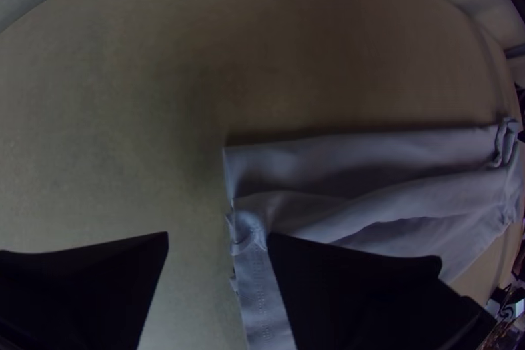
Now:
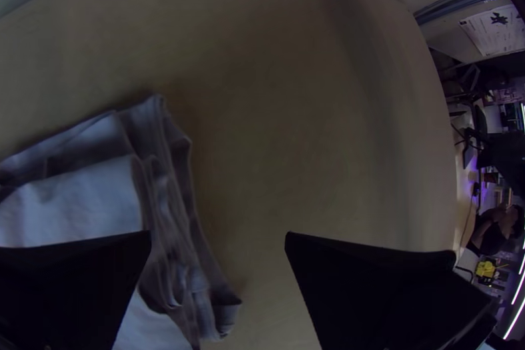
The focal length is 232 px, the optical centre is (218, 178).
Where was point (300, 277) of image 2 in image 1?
on the gripper
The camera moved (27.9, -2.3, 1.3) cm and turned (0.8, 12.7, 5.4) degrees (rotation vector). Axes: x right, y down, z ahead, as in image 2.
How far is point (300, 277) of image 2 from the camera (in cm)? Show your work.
Match in image 1: it moves with the camera, so can't triangulate
Estimated depth ≈ 8.9 cm
